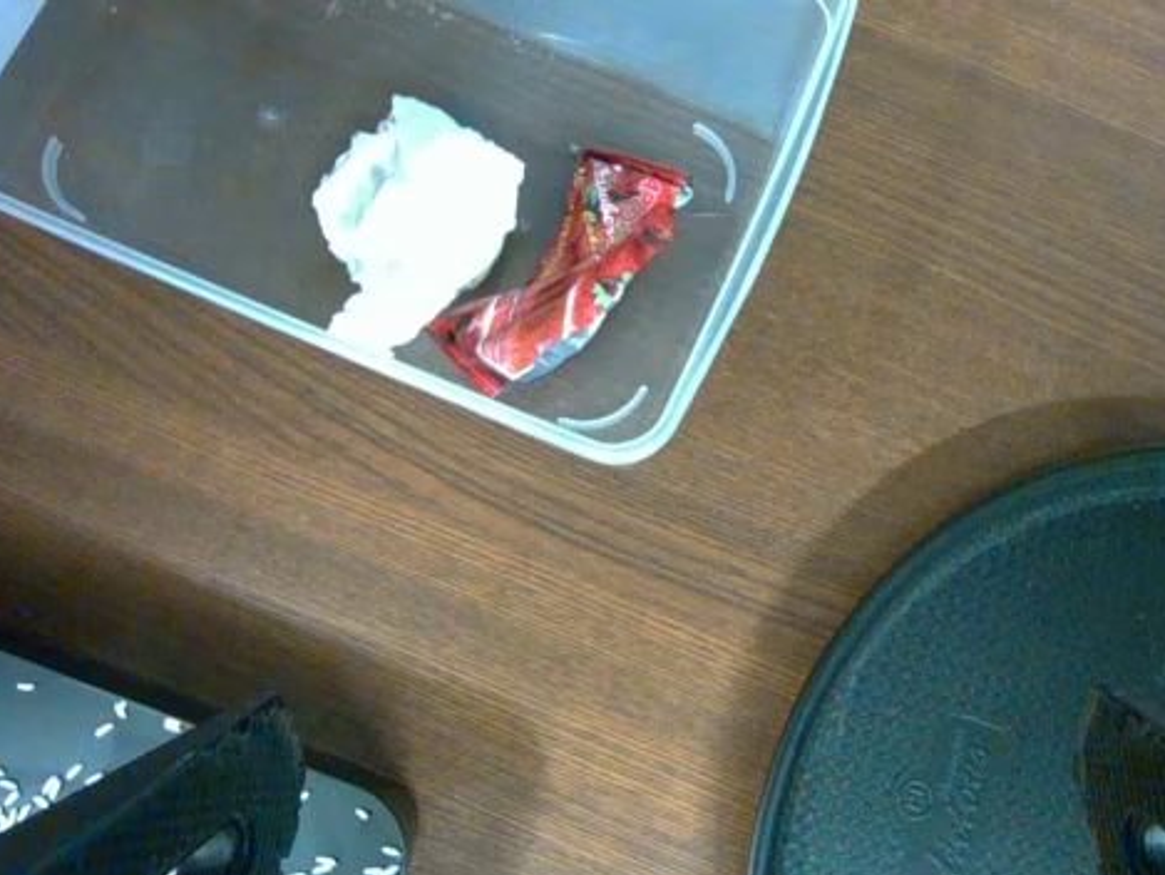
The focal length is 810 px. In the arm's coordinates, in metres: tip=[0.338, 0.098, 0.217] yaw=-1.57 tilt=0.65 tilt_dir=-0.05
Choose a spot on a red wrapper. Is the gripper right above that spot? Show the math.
Red wrapper: pixel (512, 334)
Going straight down, the gripper lands at: (665, 646)
Offset right in the picture: about -0.059 m
Offset up in the picture: about 0.112 m
Picture right, in the arm's axes = (cos(yaw), sin(yaw)) = (cos(-1.57), sin(-1.57)) = (0.001, -1.000)
Picture up, in the arm's axes = (-sin(yaw), cos(yaw)) = (1.000, 0.001)
Move = offset right * picture right + offset up * picture up = -0.059 * (0.001, -1.000) + 0.112 * (1.000, 0.001) = (0.112, 0.059) m
Goal = tip + move = (0.338, 0.098) + (0.112, 0.059) = (0.450, 0.157) m
Distance to move = sqrt(0.112^2 + 0.059^2) = 0.127 m
Lined up (within 0.02 m)? 0.127 >= 0.02, so no
